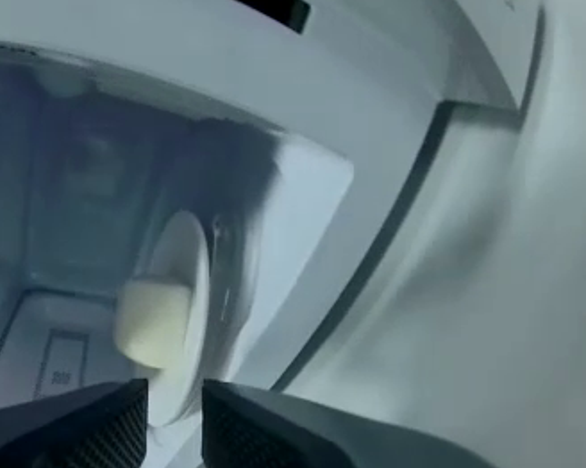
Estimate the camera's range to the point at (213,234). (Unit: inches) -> 6
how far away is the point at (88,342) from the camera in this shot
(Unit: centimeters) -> 27
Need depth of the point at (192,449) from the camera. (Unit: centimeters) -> 15
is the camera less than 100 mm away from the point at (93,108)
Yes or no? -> no
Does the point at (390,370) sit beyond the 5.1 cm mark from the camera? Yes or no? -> yes
